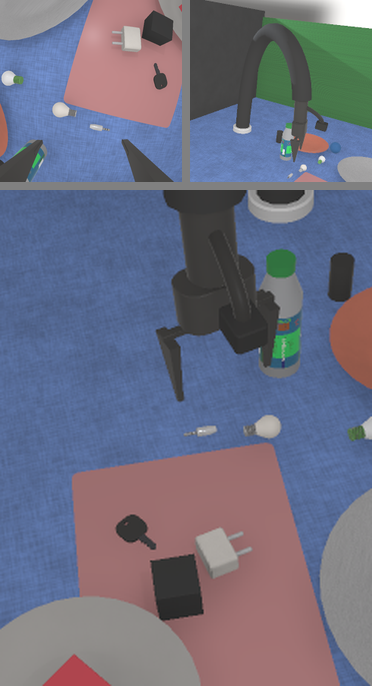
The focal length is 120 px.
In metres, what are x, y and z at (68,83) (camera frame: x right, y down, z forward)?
(-0.036, -0.012, 0.198)

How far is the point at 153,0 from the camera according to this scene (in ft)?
0.603

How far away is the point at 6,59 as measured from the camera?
19.4 cm

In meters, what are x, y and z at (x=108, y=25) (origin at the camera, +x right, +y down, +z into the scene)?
(0.032, -0.112, 0.190)

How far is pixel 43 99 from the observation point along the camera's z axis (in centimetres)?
20.1

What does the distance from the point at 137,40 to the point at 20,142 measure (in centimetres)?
28.9

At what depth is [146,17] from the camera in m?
0.188

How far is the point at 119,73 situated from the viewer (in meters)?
0.197

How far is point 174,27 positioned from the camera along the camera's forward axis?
17.1cm

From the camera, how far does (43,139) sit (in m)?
0.207

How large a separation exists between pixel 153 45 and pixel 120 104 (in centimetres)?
12.5

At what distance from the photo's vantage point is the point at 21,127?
0.206 m

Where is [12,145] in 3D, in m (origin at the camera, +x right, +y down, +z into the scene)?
(-0.171, 0.119, 0.209)

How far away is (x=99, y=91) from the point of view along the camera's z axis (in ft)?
0.653

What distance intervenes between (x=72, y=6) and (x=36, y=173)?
348 mm
